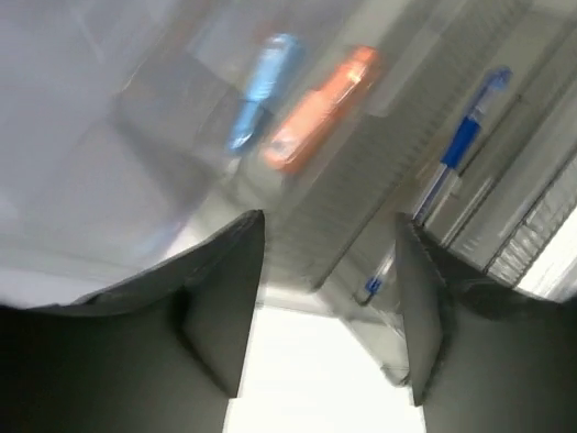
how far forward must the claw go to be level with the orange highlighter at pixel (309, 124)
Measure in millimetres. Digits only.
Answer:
89
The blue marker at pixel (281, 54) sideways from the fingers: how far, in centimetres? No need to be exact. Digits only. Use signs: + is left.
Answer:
3
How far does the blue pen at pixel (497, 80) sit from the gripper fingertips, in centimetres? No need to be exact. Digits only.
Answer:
15
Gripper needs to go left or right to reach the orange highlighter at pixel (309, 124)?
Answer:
left
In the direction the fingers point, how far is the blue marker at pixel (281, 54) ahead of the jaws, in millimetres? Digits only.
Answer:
150
